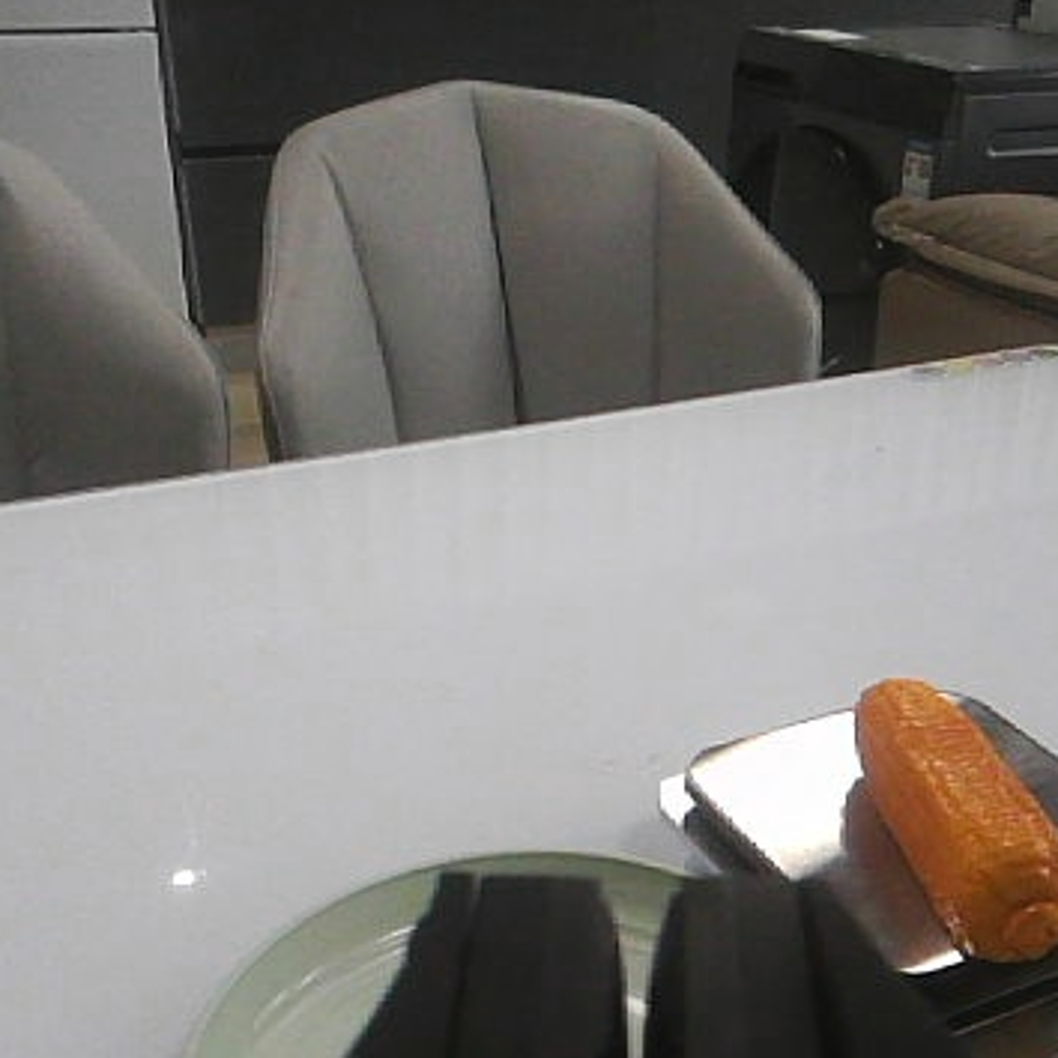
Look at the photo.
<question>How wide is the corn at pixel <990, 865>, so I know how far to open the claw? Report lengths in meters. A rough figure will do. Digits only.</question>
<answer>0.04</answer>
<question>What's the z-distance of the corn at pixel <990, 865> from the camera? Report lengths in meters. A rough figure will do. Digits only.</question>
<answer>0.44</answer>
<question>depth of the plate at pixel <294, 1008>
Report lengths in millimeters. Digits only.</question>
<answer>460</answer>
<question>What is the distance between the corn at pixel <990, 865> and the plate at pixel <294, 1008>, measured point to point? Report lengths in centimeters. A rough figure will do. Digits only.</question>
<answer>22</answer>
